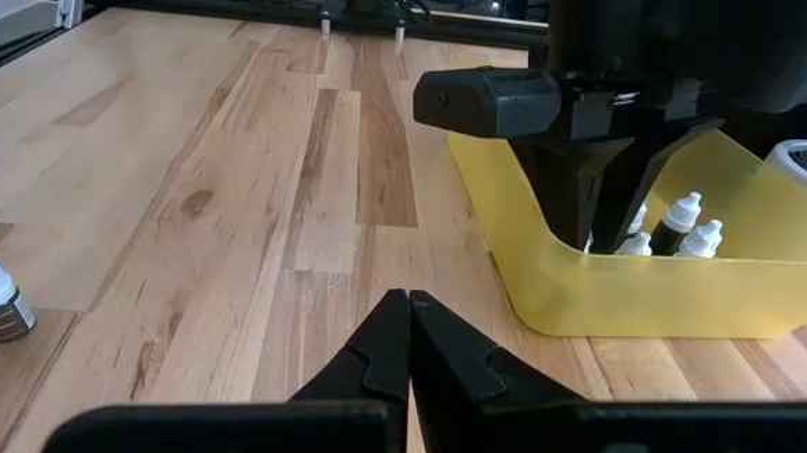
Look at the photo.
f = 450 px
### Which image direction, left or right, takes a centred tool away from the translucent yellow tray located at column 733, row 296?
left

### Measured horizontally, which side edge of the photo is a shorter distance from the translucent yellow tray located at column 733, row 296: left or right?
right

